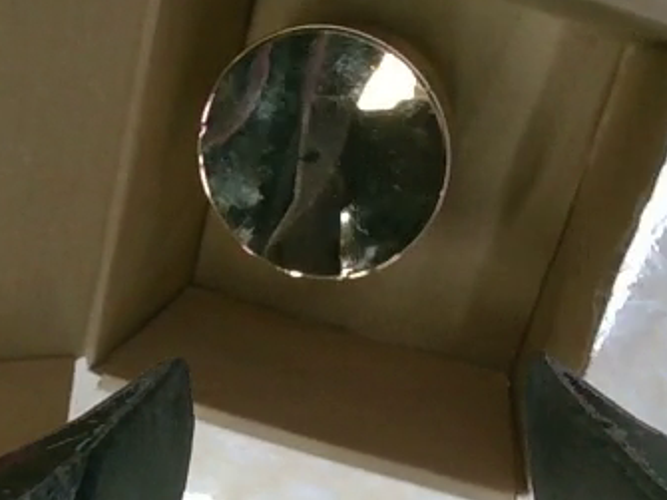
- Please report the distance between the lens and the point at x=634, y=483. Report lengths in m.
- 0.084 m or so.
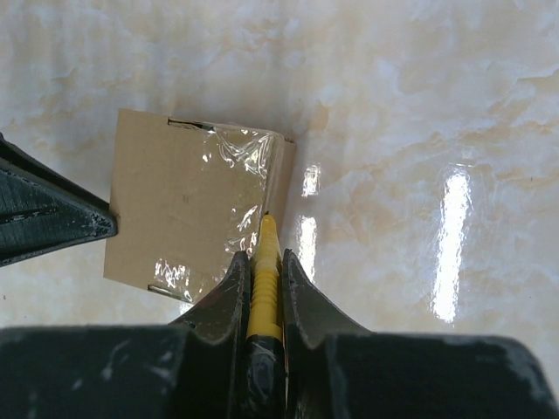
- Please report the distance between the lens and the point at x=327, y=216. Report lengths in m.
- 0.247 m or so.
